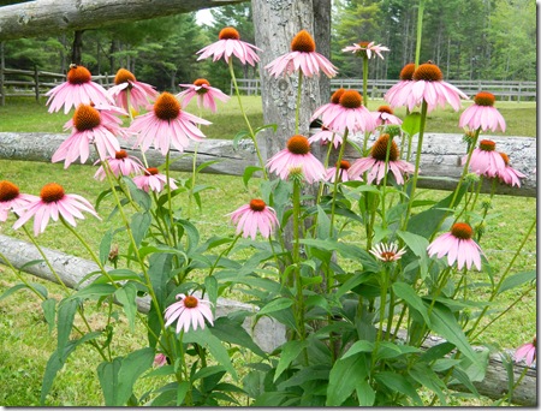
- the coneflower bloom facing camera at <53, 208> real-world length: 9 centimetres
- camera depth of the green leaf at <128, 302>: 113 centimetres
